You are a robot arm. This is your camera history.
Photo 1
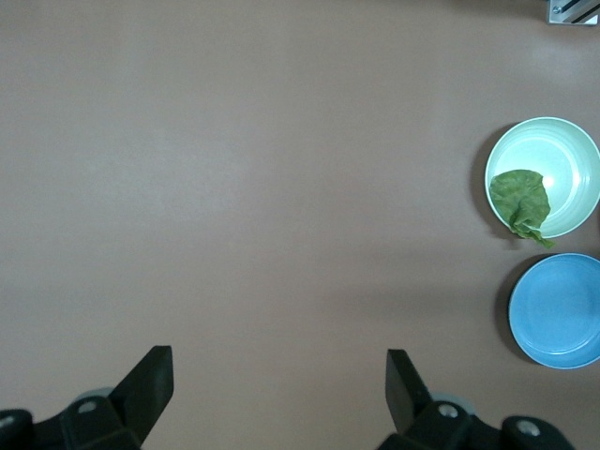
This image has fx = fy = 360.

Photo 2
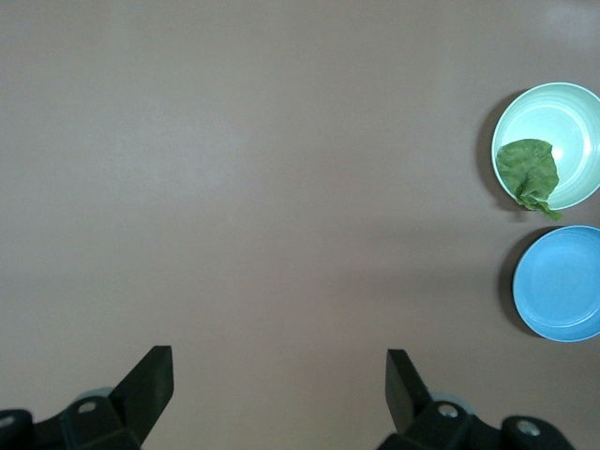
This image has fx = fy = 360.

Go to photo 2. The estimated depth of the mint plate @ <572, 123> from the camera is 0.583 m.
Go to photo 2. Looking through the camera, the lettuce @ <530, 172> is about 0.586 m away.
